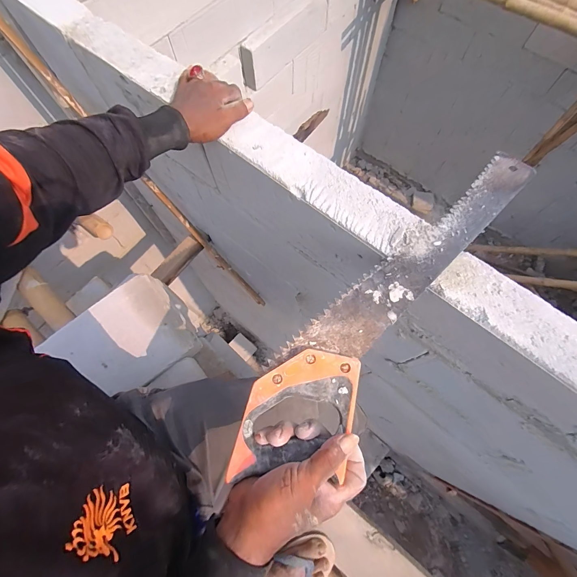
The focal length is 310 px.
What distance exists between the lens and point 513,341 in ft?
1.22

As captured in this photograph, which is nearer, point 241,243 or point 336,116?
point 241,243

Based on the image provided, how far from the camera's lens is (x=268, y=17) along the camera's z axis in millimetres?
1350

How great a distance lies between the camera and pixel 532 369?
1.221ft

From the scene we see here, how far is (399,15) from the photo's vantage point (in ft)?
6.57

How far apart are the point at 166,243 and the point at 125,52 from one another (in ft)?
3.70

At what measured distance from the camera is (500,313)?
1.249 ft

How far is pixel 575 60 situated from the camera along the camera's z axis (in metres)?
1.63

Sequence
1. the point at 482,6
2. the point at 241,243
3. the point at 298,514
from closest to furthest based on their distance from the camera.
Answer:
the point at 298,514 < the point at 241,243 < the point at 482,6

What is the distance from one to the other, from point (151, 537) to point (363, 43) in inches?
100.48

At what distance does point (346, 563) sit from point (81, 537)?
0.73 meters

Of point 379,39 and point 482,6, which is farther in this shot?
point 379,39

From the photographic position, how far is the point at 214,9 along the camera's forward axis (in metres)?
1.15

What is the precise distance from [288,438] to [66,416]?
0.622 feet

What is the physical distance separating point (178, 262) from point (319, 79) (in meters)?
1.59

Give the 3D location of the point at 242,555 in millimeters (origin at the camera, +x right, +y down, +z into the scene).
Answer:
(-39, 222, 260)

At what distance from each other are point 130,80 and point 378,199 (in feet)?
1.52

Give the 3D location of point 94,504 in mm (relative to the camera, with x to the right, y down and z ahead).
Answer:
(-147, 164, 237)

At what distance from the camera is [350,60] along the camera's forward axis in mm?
2006

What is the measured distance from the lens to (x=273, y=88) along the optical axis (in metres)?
1.60

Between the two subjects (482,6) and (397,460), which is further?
(397,460)

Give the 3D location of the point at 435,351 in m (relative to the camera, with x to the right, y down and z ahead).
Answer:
(0.249, 0.107, 0.531)

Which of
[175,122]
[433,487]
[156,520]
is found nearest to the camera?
[156,520]
